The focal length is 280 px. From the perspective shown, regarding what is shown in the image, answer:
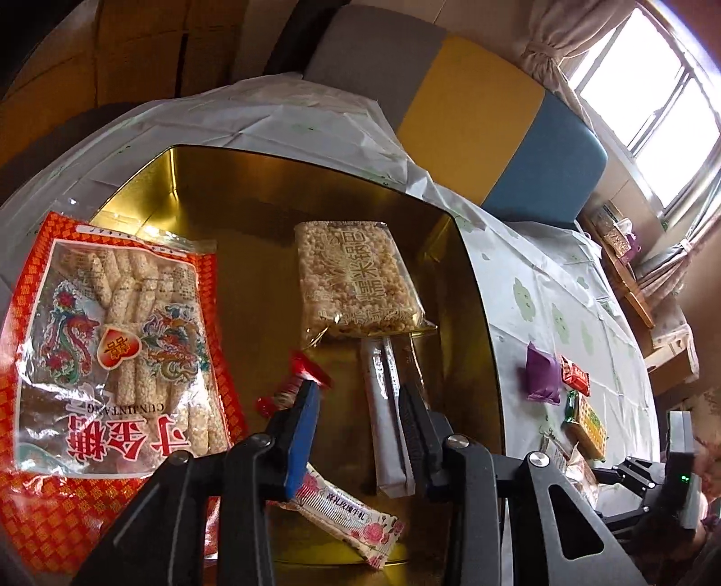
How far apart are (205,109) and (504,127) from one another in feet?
2.771

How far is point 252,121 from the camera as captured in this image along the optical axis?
0.321 metres

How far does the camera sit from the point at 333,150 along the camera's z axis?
336 millimetres

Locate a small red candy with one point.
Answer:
(288, 392)

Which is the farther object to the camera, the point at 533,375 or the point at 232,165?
the point at 533,375

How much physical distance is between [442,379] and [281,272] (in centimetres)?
14.4

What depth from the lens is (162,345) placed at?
0.119m

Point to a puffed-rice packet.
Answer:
(355, 275)

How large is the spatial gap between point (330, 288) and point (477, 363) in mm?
105

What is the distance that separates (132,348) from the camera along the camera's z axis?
0.107 metres

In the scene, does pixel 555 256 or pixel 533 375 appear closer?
pixel 533 375

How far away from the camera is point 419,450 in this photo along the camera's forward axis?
7.7 cm

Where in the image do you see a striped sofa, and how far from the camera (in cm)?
(473,117), 65.7 cm

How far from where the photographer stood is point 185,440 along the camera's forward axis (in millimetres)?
103

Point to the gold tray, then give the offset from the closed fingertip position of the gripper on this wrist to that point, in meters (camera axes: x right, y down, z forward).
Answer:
(253, 293), offset (-0.074, -0.050, 0.054)

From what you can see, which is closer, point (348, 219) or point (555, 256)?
point (348, 219)

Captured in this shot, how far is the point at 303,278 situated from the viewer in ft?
0.563

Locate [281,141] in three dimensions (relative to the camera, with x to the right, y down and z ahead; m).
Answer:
(-0.104, -0.236, 0.312)

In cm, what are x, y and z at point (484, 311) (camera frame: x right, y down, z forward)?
(8.5, -0.2, 17.3)

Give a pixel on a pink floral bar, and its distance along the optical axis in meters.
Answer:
[342,523], 0.109 meters

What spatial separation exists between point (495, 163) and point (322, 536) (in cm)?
100.2

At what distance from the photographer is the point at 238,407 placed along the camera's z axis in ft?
0.460
